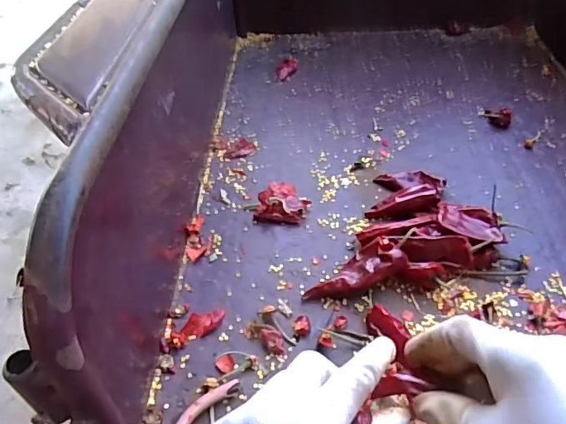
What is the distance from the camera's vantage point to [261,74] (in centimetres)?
77.7

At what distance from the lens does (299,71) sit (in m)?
0.776

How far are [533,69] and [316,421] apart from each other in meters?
0.711

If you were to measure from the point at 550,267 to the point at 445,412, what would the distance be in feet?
0.859

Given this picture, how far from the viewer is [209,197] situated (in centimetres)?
55.9

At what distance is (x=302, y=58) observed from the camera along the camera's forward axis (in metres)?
0.808

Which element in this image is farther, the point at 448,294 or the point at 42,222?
the point at 448,294

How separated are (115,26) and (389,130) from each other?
38.5cm

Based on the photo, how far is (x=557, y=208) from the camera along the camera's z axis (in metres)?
0.518

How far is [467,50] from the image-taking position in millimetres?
803

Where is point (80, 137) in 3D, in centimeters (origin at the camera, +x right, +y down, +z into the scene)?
(-11.3, -4.2, 26.6)

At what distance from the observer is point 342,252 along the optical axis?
48.9 cm

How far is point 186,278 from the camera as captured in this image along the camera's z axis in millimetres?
475

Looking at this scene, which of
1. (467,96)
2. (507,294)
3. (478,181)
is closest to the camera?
(507,294)

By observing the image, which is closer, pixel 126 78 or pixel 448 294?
pixel 126 78

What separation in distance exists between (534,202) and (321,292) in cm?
27.1

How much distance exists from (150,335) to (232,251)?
12.2 cm

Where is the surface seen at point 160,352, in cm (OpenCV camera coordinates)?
(-10.7, 12.3, 41.2)

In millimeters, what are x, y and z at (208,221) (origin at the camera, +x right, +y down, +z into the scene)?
(-83, 10, 533)

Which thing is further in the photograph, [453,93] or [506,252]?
[453,93]

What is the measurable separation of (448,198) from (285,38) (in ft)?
1.573

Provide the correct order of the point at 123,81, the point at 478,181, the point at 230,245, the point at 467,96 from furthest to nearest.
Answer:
the point at 467,96 → the point at 478,181 → the point at 230,245 → the point at 123,81

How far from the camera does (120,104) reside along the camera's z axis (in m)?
0.295
